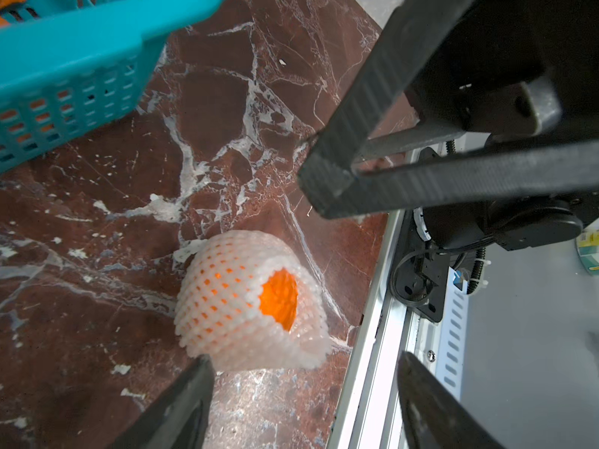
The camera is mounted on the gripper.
Tell me the along-axis distance from the gripper's tips to the orange seen at 282,286.
=> 3.5 centimeters
How much approach distance remains between the fingertips and the blue basket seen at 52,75?
=> 2.3 centimeters
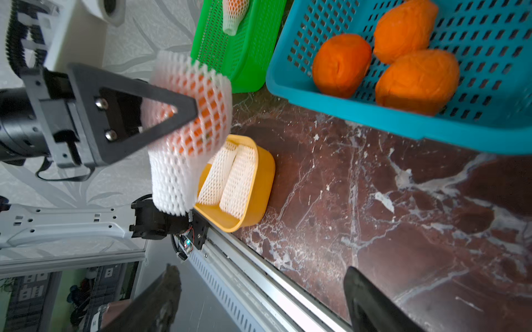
Tell me the along-axis distance from the gripper's tips to the yellow tray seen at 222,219.
=> 21.9 centimeters
How much approach distance remains between the fingertips and the bright orange seen at 342,59?
=> 19.7 centimeters
